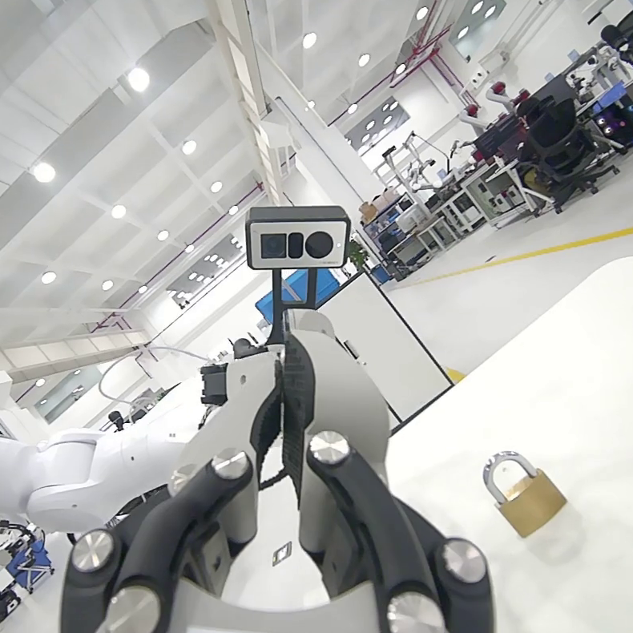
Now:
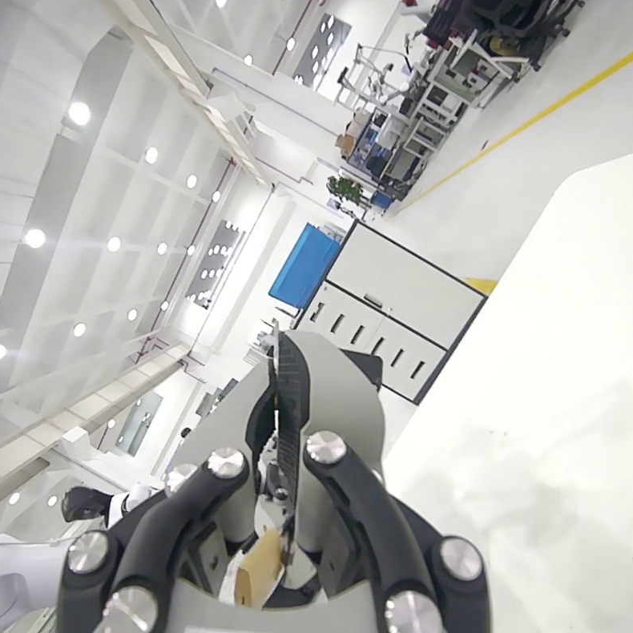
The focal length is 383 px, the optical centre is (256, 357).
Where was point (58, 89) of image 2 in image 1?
[128, 48]
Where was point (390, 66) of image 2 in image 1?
[432, 161]
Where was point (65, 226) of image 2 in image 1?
[78, 175]
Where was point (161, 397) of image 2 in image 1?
[102, 375]
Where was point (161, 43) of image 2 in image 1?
[241, 52]
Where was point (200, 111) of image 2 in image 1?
[250, 129]
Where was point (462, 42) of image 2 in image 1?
[503, 163]
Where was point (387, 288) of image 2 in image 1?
[368, 343]
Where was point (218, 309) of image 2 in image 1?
[192, 314]
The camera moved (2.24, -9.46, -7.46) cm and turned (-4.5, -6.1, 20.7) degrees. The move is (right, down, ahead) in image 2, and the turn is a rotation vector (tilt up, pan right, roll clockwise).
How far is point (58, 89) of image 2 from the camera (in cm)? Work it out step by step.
Match in image 1: (128, 48)
Lens distortion: too large to triangulate
Depth by eye ≈ 301.4 cm
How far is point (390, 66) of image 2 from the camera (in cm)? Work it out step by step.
Match in image 1: (432, 161)
Lens distortion: too large to triangulate
Depth by eye ≈ 563.0 cm
